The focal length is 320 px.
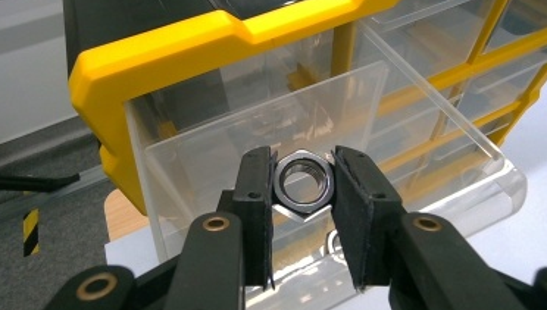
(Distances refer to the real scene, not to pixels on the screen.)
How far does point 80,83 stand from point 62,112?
4.967 ft

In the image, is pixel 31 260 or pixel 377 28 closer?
pixel 377 28

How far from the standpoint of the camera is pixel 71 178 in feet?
4.195

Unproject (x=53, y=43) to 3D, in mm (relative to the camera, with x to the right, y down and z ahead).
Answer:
(-813, -413, 1165)

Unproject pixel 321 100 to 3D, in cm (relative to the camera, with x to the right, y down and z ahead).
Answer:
(2.2, -2.5, 14.7)

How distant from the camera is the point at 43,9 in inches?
42.48

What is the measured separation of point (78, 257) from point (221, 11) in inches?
48.57

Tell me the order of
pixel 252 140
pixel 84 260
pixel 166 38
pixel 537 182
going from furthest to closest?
pixel 84 260 > pixel 537 182 > pixel 252 140 > pixel 166 38

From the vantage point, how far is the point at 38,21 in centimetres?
109.8

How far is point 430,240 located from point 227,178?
109 mm

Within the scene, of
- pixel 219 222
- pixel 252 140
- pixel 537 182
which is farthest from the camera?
pixel 537 182

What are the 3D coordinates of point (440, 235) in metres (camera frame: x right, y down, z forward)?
(0.035, 0.017, 0.066)

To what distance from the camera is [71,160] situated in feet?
4.480

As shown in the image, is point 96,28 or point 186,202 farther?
point 186,202

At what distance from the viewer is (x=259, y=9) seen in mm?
151

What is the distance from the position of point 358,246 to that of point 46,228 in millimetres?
1419

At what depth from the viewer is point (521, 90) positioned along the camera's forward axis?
335 mm

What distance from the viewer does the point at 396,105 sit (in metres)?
0.155

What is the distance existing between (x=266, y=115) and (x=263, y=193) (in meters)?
0.066

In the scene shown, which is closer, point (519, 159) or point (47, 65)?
point (519, 159)

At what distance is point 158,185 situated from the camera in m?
0.128

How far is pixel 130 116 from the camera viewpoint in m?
0.130

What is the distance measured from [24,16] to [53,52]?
14.3 cm
